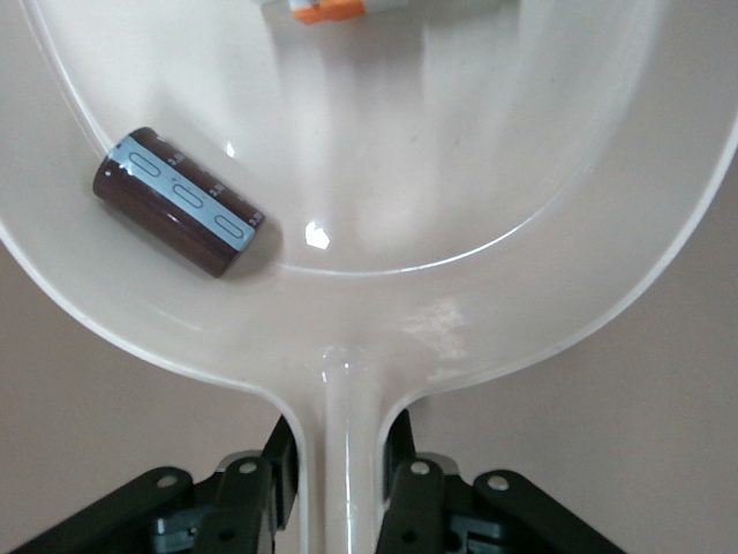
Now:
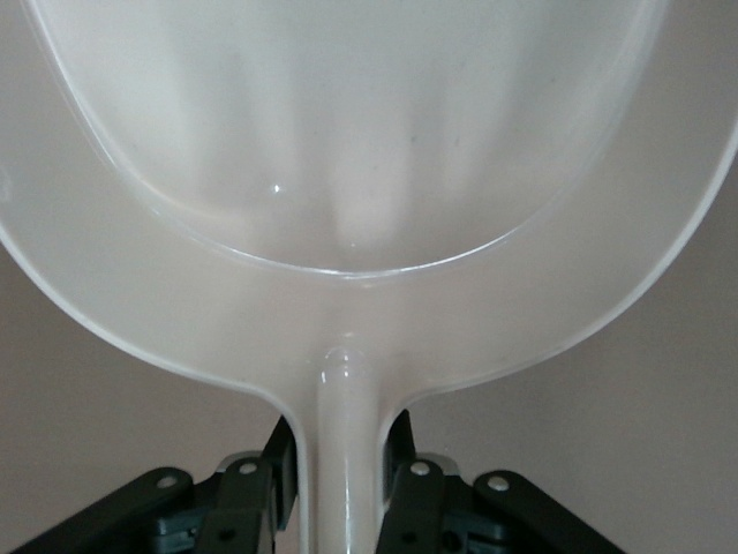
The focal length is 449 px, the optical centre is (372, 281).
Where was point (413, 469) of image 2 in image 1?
on the gripper
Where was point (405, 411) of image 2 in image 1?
on the gripper
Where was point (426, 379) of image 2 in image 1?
moved
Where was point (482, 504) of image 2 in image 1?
on the gripper
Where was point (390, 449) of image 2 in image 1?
on the gripper
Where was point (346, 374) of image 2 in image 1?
moved
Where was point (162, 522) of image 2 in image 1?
on the gripper
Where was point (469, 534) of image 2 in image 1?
on the gripper
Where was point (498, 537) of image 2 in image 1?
on the gripper
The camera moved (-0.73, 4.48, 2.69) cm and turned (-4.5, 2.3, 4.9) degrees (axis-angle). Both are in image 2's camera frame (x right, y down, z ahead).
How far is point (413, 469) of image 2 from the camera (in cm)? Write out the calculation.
Same point in image 1: it moves with the camera, so can't triangulate
Estimated depth ≈ 11.7 cm
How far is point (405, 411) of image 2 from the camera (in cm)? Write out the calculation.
Same point in image 1: it moves with the camera, so can't triangulate
Estimated depth ≈ 15.5 cm
